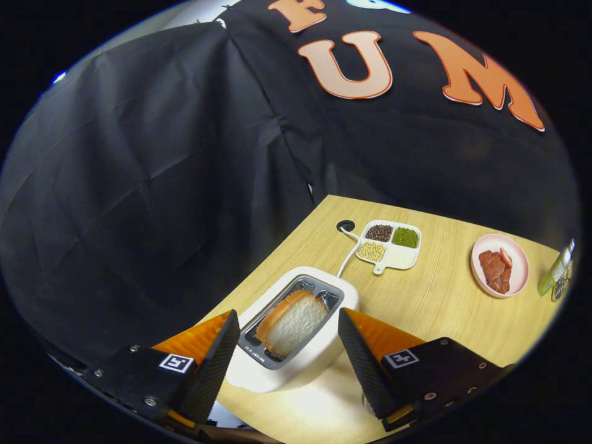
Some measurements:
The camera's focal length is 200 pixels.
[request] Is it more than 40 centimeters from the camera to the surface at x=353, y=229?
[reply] yes
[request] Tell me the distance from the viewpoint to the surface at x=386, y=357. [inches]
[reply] 2.5
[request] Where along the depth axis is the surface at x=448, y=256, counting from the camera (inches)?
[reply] 15.3
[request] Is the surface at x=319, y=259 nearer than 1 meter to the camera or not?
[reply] yes
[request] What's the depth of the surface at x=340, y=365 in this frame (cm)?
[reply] 26.7
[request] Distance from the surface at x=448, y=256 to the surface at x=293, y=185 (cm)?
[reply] 79.7
